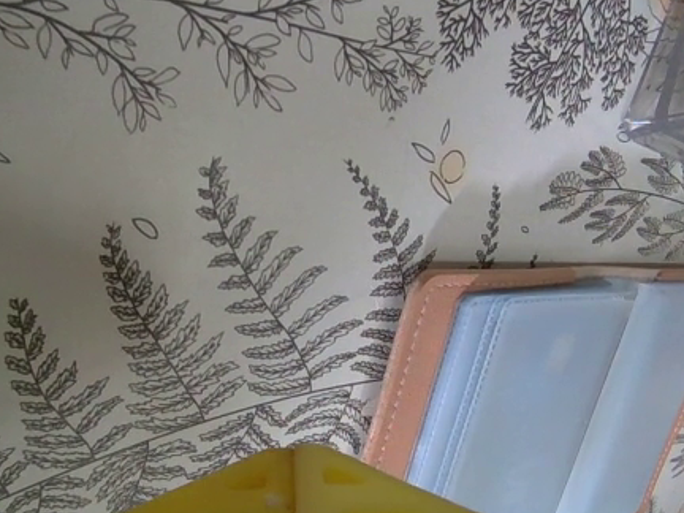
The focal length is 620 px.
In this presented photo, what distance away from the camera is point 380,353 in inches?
5.61

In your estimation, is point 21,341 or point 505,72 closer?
point 21,341

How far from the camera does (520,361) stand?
0.506 feet

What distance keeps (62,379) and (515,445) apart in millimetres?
118

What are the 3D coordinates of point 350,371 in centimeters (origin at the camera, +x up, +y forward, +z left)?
(-2.6, 13.9, -0.2)

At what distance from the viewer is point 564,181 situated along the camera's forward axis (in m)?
0.16

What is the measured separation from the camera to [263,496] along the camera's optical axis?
0.07 metres

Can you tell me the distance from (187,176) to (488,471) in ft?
0.37

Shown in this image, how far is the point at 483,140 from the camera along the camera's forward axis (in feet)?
0.45

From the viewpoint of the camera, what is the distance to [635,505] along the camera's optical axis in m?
0.24

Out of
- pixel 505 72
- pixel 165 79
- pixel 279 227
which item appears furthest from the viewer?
pixel 505 72

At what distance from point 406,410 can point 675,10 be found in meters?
0.12

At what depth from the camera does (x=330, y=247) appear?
0.403 feet

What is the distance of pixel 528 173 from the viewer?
15.1cm

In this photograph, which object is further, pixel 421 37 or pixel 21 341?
pixel 421 37

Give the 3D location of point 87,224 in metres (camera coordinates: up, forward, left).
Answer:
(0.005, 0.092, 0.039)

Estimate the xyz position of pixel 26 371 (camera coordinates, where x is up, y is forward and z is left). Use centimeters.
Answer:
(-1.8, 9.4, 5.1)

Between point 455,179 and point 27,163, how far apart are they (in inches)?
3.44

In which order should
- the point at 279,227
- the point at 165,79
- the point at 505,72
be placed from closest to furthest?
the point at 165,79
the point at 279,227
the point at 505,72

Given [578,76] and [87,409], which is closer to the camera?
[87,409]

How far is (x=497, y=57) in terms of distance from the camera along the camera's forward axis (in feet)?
0.43

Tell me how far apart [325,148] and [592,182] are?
0.287ft

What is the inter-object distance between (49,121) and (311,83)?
0.146ft
